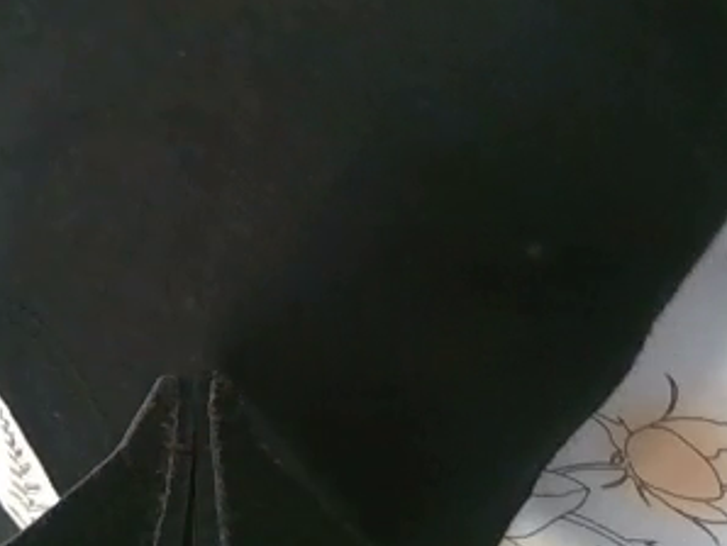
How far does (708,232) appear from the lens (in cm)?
12.6

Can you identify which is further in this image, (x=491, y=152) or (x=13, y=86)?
(x=13, y=86)

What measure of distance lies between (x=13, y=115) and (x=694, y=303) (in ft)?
0.424

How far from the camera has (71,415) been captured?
0.208 meters

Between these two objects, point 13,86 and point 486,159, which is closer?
point 486,159

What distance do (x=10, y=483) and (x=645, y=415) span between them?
0.564ft

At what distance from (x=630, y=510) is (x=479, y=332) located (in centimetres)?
3.4

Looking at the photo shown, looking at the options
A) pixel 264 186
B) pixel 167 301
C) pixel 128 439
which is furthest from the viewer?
pixel 167 301

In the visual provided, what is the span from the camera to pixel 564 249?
134mm

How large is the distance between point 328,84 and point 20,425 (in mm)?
131

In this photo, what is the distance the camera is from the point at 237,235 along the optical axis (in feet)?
0.529

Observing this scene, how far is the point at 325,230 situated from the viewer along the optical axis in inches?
5.95

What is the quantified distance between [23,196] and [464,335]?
3.91 inches

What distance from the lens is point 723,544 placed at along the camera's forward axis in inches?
5.51

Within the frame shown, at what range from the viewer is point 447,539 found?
0.161m

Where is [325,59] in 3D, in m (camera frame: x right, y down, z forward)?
(-0.006, -0.031, 0.141)

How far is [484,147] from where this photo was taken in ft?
0.437

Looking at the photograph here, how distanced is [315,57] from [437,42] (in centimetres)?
2.0

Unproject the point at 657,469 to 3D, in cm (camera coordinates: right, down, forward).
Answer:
(4.0, 2.7, 14.2)

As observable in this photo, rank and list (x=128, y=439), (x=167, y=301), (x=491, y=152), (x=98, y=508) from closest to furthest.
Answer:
1. (x=98, y=508)
2. (x=128, y=439)
3. (x=491, y=152)
4. (x=167, y=301)

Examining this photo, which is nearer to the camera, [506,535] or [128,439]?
[128,439]

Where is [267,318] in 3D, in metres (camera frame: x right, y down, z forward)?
(-0.017, 0.008, 0.163)

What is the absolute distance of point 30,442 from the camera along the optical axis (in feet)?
0.738
